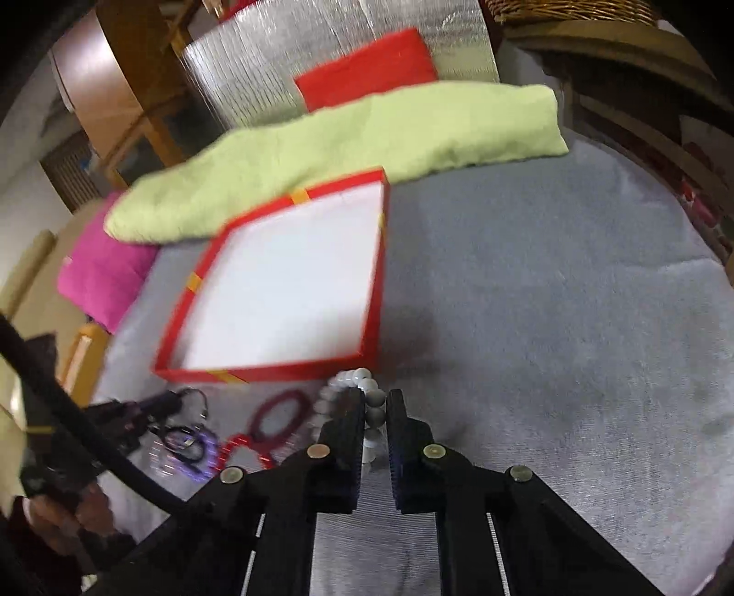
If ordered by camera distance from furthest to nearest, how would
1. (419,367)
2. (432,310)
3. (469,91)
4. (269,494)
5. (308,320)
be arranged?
(469,91) → (308,320) → (432,310) → (419,367) → (269,494)

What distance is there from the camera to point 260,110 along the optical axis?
0.730 metres

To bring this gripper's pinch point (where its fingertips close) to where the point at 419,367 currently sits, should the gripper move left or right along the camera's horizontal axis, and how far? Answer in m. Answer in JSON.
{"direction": "right", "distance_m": 0.029}

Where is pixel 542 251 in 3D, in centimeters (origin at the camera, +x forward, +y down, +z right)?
(20.3, -6.1, 14.5)

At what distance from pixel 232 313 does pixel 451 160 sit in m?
0.318

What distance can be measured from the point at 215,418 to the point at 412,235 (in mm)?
246

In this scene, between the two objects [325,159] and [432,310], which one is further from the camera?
[325,159]

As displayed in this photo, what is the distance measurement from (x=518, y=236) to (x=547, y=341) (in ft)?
0.357

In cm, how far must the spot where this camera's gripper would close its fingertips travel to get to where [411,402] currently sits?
4.6

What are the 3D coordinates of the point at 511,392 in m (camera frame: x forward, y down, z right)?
(0.150, 0.041, 0.083)

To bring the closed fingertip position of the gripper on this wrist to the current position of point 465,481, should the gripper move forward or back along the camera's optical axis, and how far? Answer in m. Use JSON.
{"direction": "back", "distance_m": 0.068}

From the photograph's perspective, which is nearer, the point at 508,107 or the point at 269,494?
the point at 269,494

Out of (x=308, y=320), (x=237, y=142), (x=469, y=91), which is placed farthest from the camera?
(x=237, y=142)

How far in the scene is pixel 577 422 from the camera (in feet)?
0.407

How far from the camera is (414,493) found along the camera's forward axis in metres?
0.062

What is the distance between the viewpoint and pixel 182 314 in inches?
11.80

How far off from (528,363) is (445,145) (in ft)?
0.910

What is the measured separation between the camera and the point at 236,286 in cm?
30.5

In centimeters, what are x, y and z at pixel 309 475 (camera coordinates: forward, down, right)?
(6.7, 4.1, -1.7)

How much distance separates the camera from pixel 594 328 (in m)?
0.151

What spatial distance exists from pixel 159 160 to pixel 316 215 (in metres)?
0.876

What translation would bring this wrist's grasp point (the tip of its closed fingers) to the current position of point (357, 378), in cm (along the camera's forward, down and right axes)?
(0.5, -1.0, -0.8)

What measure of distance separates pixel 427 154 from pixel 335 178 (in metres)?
0.130

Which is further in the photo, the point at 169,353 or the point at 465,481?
the point at 169,353

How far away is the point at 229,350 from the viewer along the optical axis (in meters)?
0.245

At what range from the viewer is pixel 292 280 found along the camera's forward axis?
269 mm

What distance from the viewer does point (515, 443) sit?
0.433 feet
